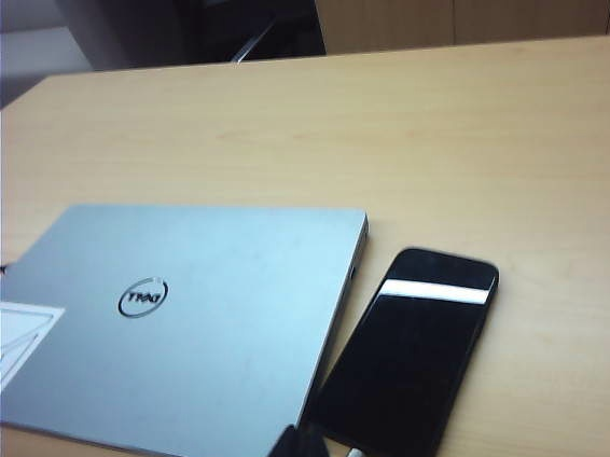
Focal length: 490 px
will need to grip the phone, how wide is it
approx. 7.9 centimeters

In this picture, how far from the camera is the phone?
approx. 30.3 centimeters

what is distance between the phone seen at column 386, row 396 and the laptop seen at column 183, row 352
approx. 14.7 centimeters

